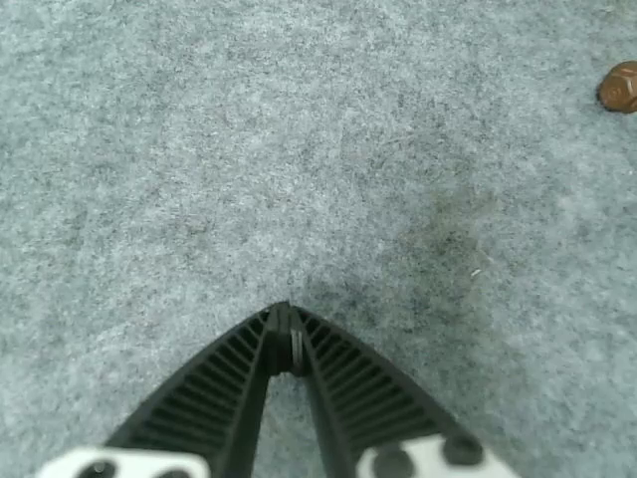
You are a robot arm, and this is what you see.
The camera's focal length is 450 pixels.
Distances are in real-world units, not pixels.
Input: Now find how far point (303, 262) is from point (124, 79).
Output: 103 mm
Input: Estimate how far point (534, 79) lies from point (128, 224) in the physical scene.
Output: 173 mm
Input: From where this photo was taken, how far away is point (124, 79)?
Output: 180 mm
